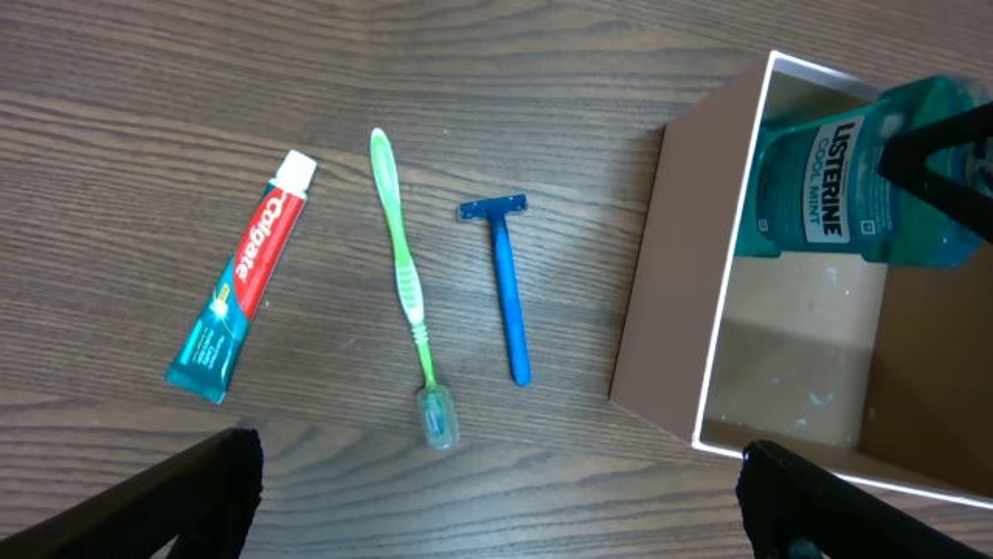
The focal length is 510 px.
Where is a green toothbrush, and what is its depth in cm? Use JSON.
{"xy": [436, 404], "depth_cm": 28.0}
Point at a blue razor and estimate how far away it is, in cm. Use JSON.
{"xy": [494, 208], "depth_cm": 29.9}
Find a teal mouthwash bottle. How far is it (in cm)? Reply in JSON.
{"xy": [826, 207], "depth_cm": 21.7}
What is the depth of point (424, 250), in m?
0.30
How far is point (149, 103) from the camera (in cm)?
28.4
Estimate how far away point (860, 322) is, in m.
0.34
